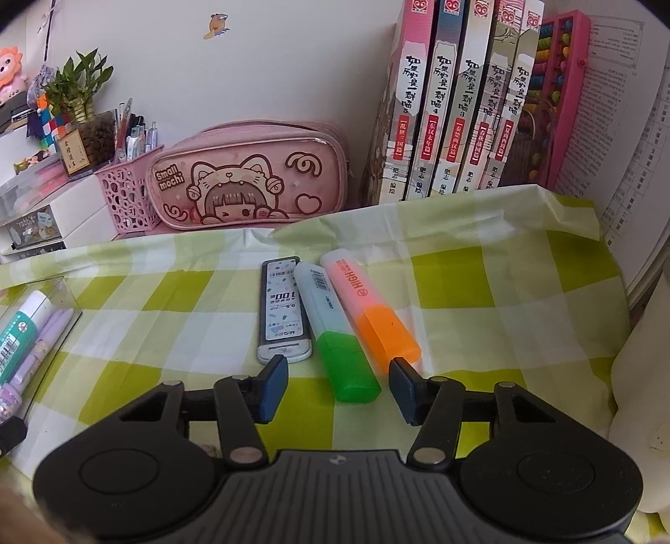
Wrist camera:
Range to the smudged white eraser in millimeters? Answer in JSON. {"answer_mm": null}
How far do you reckon pixel (447, 100) is from the lead refill case at (283, 310) in millimeters? Answer in JSON. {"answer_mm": 179}
Estimate, in the real 3D scene, the distance from the orange highlighter at (373, 310) to pixel (485, 237). I need it in millimeters. Answer in JSON. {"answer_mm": 106}
So how far away from us is the green highlighter at (335, 327) in this picture in millimeters? Answer in JSON. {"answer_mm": 176}
depth of pixel (149, 139)
I need it in millimeters. Answer in JSON. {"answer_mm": 323}
